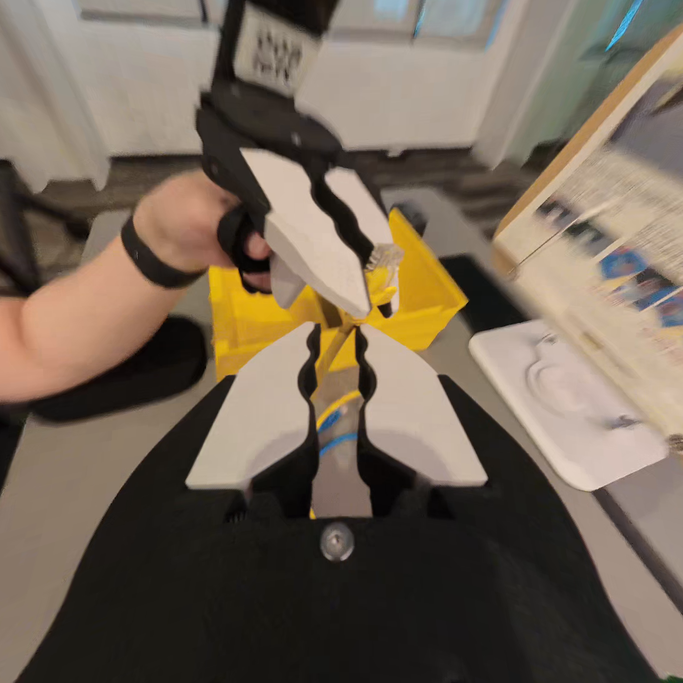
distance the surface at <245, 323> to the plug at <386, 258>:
345 mm
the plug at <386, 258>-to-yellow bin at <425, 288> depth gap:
292 mm
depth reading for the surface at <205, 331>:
410 mm
